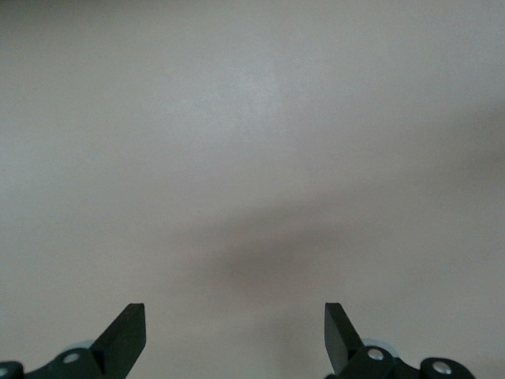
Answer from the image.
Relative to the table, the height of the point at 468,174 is 0.0 cm.
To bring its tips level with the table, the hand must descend 42.1 cm.
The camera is 57.3 cm above the table.
